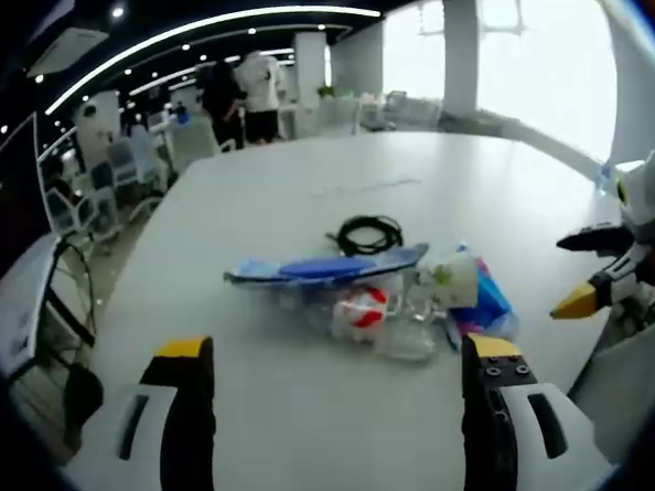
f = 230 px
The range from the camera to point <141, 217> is 212.9 centimetres.
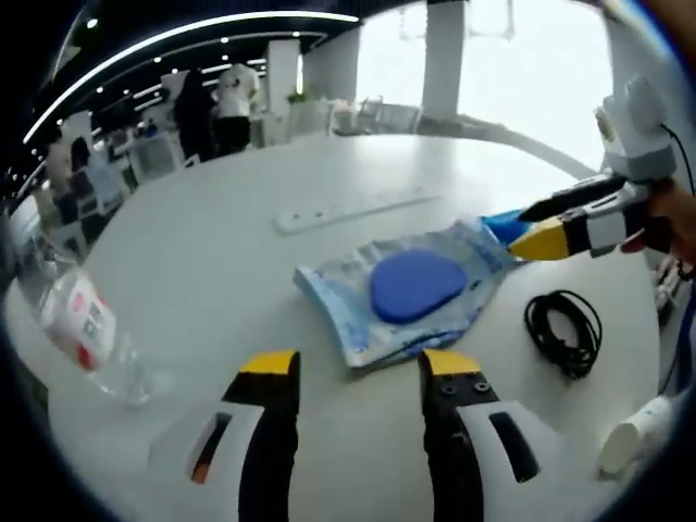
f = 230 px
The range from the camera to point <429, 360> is 9.6 centimetres.
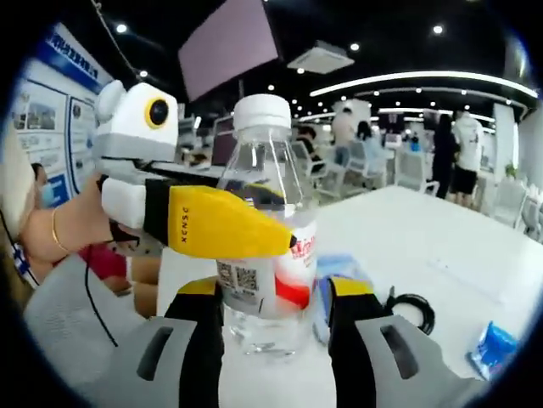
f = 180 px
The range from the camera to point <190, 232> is 5.9 centimetres.
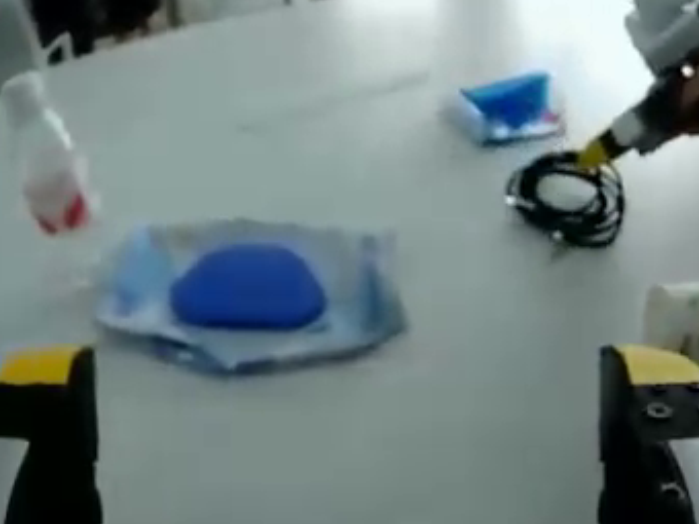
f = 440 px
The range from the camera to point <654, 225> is 34.1 centimetres.
